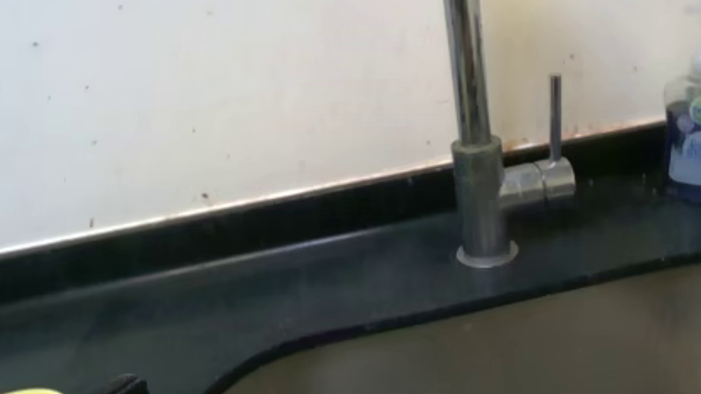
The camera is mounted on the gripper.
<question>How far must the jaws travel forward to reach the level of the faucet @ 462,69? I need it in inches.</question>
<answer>9.0</answer>
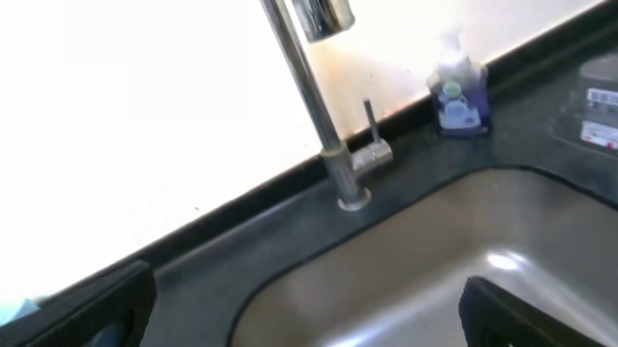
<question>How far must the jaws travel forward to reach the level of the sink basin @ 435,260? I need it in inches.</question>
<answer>7.0</answer>
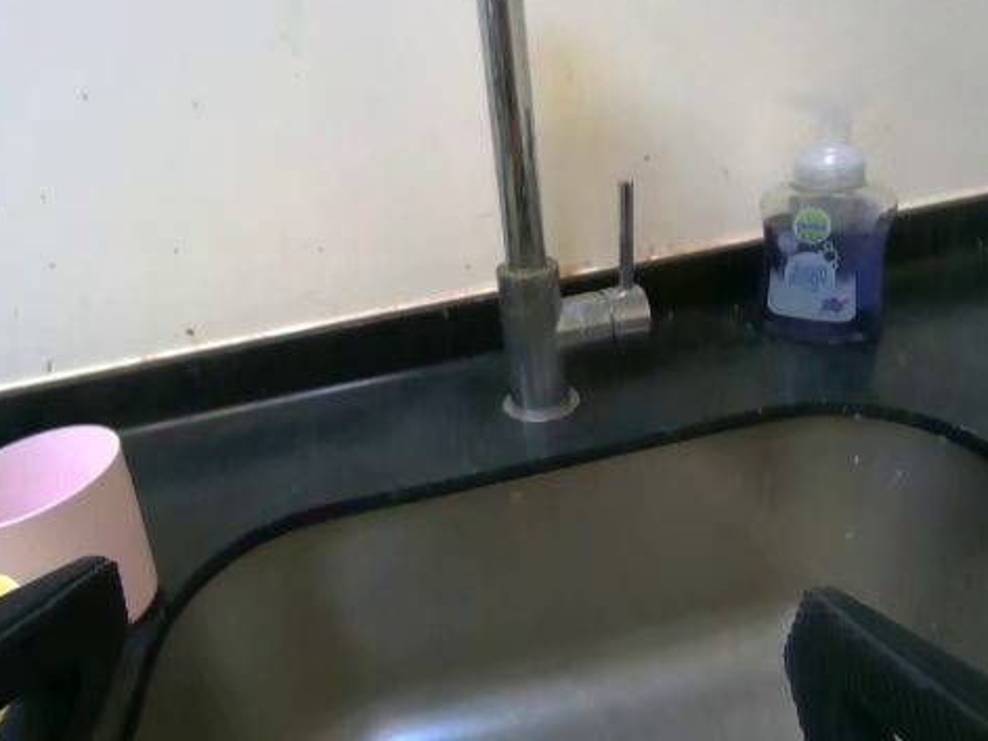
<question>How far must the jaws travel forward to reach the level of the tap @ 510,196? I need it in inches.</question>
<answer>8.9</answer>
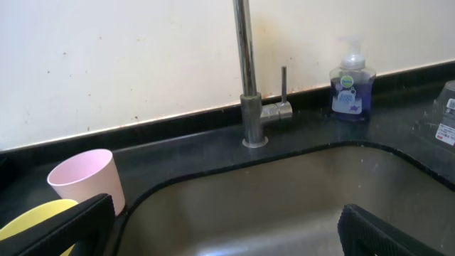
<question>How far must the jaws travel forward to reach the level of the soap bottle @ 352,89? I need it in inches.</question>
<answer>9.9</answer>
